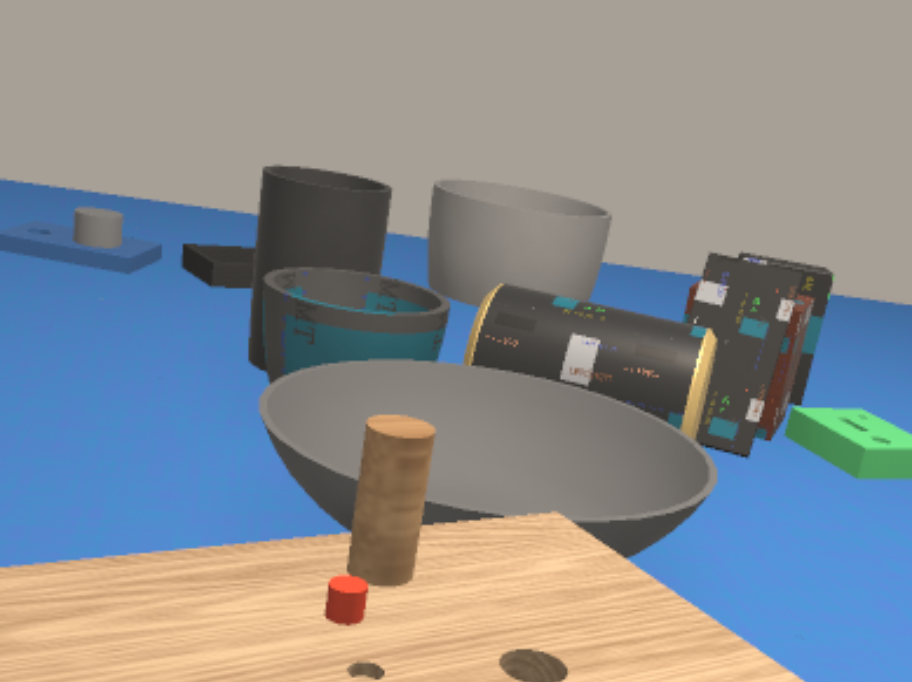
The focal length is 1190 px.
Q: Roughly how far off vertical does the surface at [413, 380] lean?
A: About 28 degrees.
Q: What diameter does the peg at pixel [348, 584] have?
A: About 0.9 centimeters.
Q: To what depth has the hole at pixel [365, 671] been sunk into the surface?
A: About 0.4 centimeters.
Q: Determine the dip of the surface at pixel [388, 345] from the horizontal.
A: About 85 degrees.
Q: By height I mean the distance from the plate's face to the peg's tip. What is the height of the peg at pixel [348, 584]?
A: About 0.8 centimeters.
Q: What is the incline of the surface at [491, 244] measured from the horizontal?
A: About 87 degrees.
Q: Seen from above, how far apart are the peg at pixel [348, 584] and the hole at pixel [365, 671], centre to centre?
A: About 2.5 centimeters.
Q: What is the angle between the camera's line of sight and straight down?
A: About 76 degrees.
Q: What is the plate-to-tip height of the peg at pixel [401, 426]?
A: About 4.0 centimeters.
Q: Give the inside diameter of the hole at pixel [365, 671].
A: About 0.8 centimeters.
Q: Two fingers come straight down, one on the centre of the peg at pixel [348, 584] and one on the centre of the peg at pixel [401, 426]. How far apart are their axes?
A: About 2.7 centimeters.
